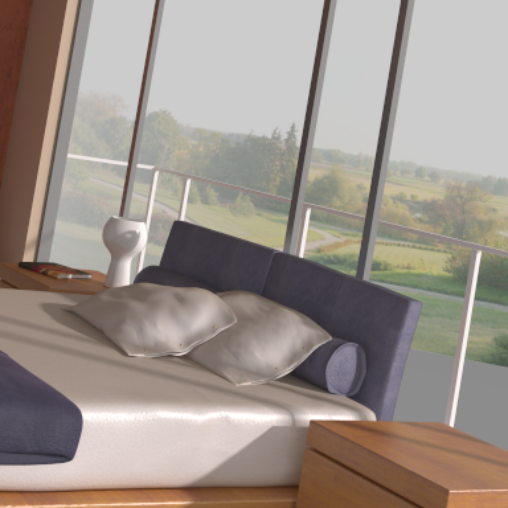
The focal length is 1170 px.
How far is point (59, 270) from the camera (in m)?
5.883
